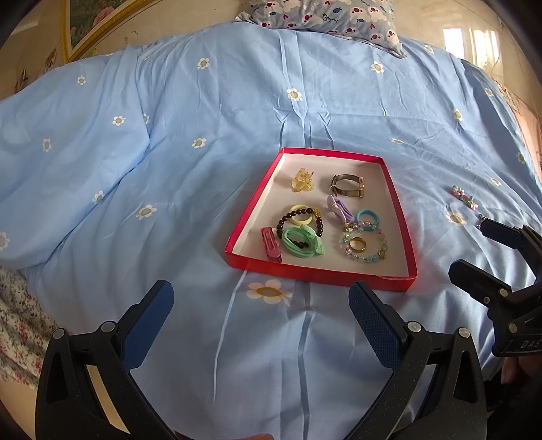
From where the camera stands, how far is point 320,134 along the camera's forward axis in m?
0.530

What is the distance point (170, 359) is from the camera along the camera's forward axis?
150 mm

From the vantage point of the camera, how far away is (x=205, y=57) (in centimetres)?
52.2

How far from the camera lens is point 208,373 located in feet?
0.449

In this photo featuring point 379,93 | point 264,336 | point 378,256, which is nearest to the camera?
point 264,336

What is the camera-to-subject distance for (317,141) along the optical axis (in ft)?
1.633

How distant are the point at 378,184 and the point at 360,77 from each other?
1.455 ft

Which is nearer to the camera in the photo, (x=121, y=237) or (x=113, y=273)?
(x=113, y=273)

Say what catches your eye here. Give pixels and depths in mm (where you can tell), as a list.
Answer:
- red tray (318, 271): 194 mm
- green hair tie (301, 242)
- ridge (68, 142)

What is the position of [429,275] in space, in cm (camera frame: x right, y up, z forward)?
(19.2, -6.0, 17.5)

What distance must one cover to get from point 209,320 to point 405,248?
23.3 centimetres

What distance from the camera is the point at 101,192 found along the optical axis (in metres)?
0.465

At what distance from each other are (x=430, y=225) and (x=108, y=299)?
49.5 cm

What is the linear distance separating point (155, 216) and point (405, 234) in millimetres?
415

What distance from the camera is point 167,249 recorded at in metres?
0.299

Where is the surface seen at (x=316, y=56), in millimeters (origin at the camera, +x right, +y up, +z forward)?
(175, 529, 494)

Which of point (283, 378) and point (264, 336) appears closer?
point (283, 378)

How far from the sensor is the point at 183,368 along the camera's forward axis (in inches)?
5.62
